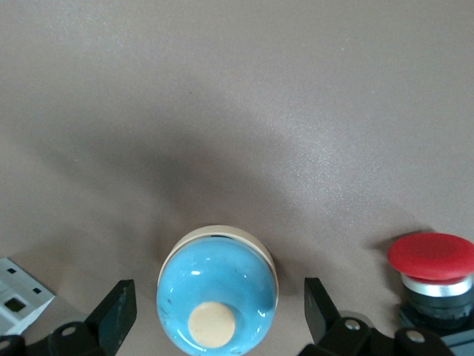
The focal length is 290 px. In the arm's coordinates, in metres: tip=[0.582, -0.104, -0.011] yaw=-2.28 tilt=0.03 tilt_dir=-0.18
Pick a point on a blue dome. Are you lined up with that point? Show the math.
Blue dome: at (216, 268)
Spot straight below the gripper: (219, 283)
Error right in the picture: about 0.002 m
Error up in the picture: about 0.025 m
Picture right, in the arm's axes = (cos(yaw), sin(yaw)) = (cos(-2.28), sin(-2.28)) = (-0.651, -0.759)
Picture up, in the arm's axes = (-sin(yaw), cos(yaw)) = (0.759, -0.651)
Move = error right * picture right + error up * picture up = 0.002 * (-0.651, -0.759) + 0.025 * (0.759, -0.651) = (0.018, -0.018) m
Target = tip + move = (0.582, -0.104) + (0.018, -0.018) = (0.600, -0.122) m
Distance to move = sqrt(0.018^2 + (-0.018)^2) = 0.025 m
Lined up (within 0.02 m)? 0.025 >= 0.02, so no
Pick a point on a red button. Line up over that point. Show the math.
Red button: at (432, 256)
Spot straight below the gripper: (219, 283)
Error right in the picture: about 0.098 m
Error up in the picture: about 0.027 m
Picture right, in the arm's axes = (cos(yaw), sin(yaw)) = (cos(-2.28), sin(-2.28)) = (-0.651, -0.759)
Picture up, in the arm's axes = (-sin(yaw), cos(yaw)) = (0.759, -0.651)
Move = error right * picture right + error up * picture up = 0.098 * (-0.651, -0.759) + 0.027 * (0.759, -0.651) = (-0.043, -0.092) m
Target = tip + move = (0.582, -0.104) + (-0.043, -0.092) = (0.539, -0.196) m
Distance to move = sqrt((-0.043)^2 + (-0.092)^2) = 0.102 m
Already lined up (within 0.02 m)? 0.102 >= 0.02, so no
